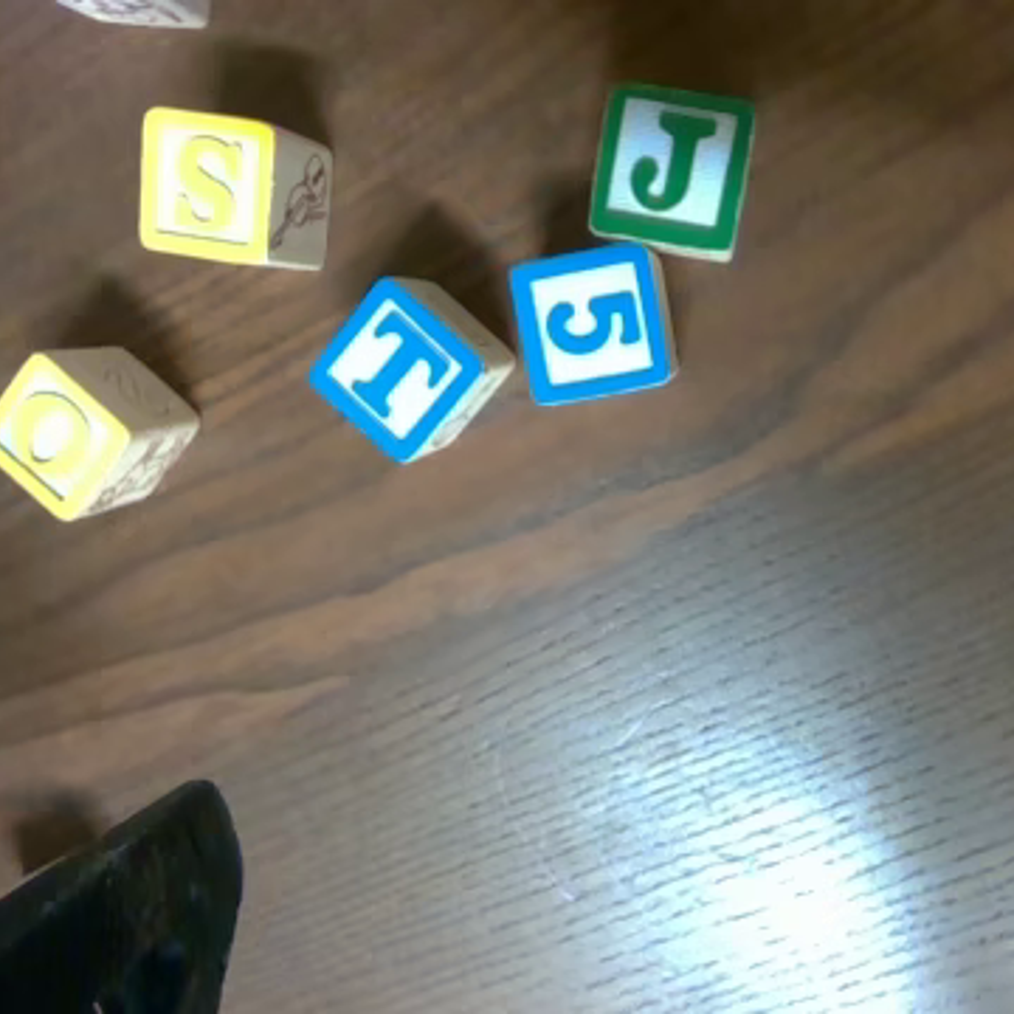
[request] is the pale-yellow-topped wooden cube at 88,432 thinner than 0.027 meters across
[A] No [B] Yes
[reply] A
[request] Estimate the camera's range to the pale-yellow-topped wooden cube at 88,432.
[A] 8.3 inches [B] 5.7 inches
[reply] A
